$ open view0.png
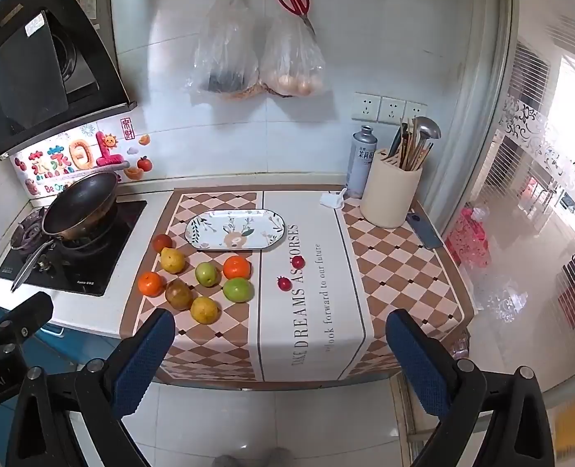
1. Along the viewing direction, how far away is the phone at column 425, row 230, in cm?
72 cm
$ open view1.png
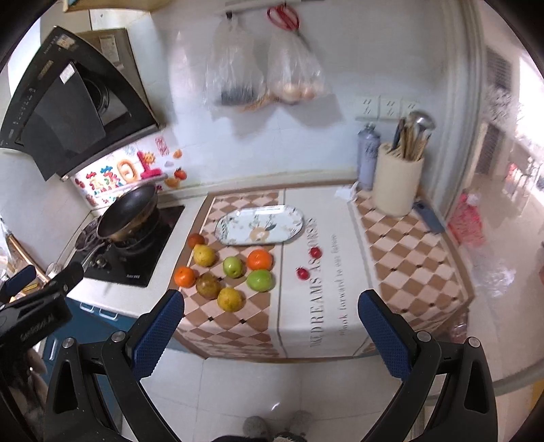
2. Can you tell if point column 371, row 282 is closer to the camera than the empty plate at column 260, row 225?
yes
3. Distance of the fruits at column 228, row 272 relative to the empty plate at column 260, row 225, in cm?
20 cm
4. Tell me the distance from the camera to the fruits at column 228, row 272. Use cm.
52 cm
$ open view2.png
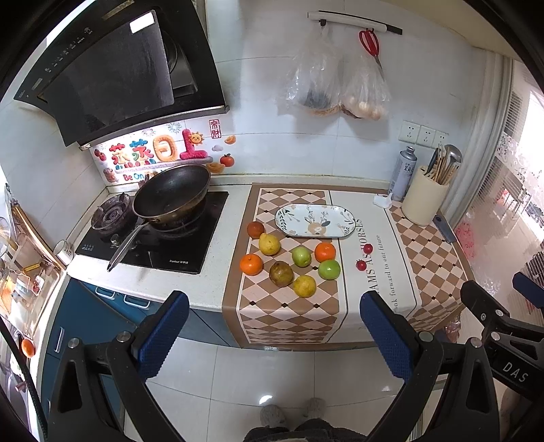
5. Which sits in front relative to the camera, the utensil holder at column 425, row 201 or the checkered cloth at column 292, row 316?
the checkered cloth
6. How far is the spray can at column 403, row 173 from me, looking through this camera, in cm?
70 cm
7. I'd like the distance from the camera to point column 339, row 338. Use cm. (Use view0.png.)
49 cm
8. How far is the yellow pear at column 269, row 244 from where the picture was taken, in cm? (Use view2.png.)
58 cm
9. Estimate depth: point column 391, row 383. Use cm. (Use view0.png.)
106 cm
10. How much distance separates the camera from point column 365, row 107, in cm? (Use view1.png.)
56 cm
